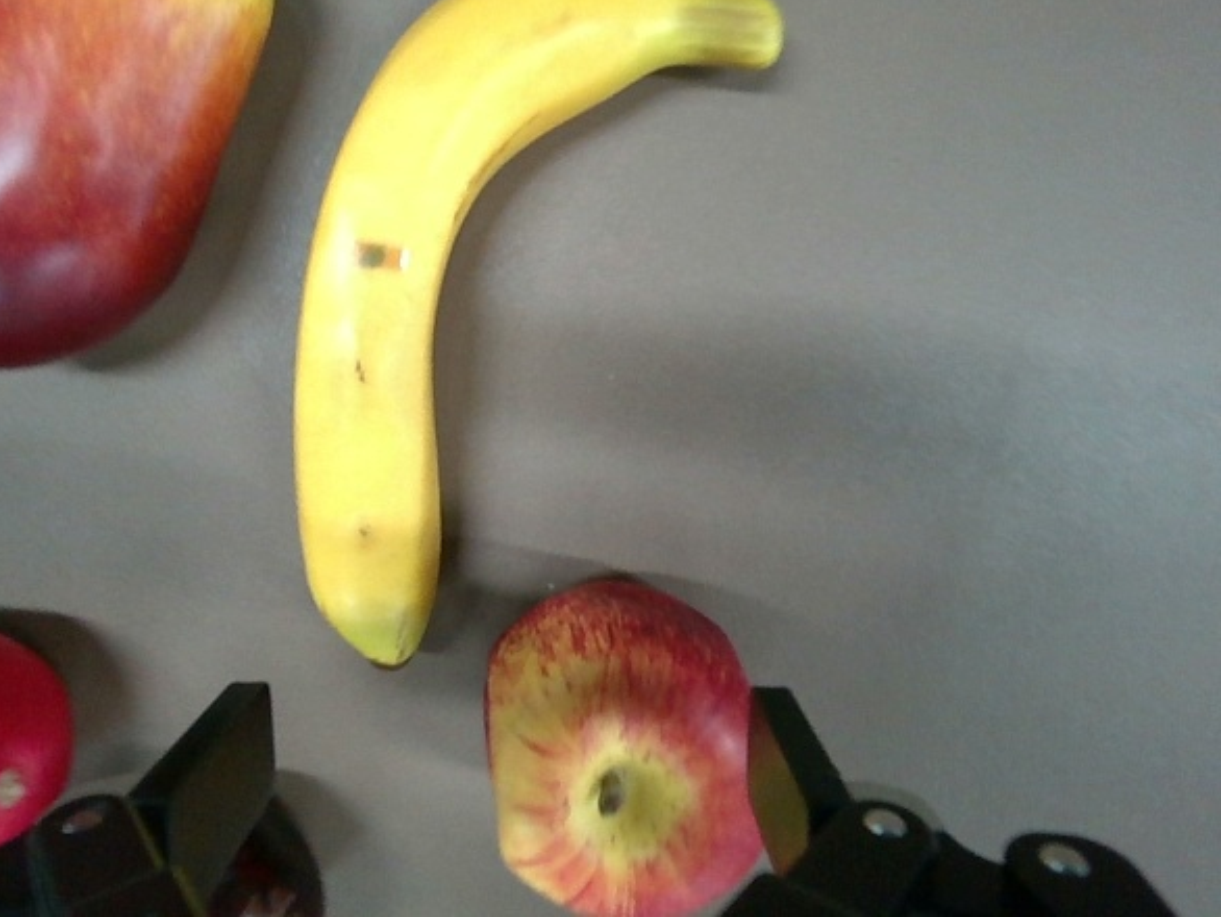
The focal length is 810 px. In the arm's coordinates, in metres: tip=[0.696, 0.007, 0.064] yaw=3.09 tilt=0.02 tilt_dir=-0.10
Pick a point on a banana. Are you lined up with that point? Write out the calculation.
Banana: pixel (551, 30)
Going straight down, the gripper lands at: (515, 701)
Offset right in the picture ≈ 0.010 m
Offset up in the picture ≈ 0.149 m
Picture right, in the arm's axes = (cos(yaw), sin(yaw)) = (cos(3.09), sin(3.09)) = (-0.999, 0.052)
Picture up, in the arm's axes = (-sin(yaw), cos(yaw)) = (-0.052, -0.999)
Move = offset right × picture right + offset up × picture up = 0.010 × (-0.999, 0.052) + 0.149 × (-0.052, -0.999) = (-0.018, -0.148) m
Goal = tip + move = (0.696, 0.007) + (-0.018, -0.148) = (0.678, -0.141) m
Length of the move = √((-0.018)² + (-0.148)²) = 0.149 m
Lined up (within 0.02 m)? 0.149 ≥ 0.02, so no
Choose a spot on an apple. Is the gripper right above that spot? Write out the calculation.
Apple: pixel (617, 688)
Going straight down, the gripper lands at: (515, 701)
Offset right in the picture ≈ 0.023 m
Offset up in the picture ≈ 0.004 m
Picture right, in the arm's axes = (cos(yaw), sin(yaw)) = (cos(3.09), sin(3.09)) = (-0.999, 0.052)
Picture up, in the arm's axes = (-sin(yaw), cos(yaw)) = (-0.052, -0.999)
Move = offset right × picture right + offset up × picture up = 0.023 × (-0.999, 0.052) + 0.004 × (-0.052, -0.999) = (-0.023, -0.003) m
Goal = tip + move = (0.696, 0.007) + (-0.023, -0.003) = (0.673, 0.004) m
Length of the move = √((-0.023)² + (-0.003)²) = 0.023 m
Lined up (within 0.02 m)? 0.023 ≥ 0.02, so no
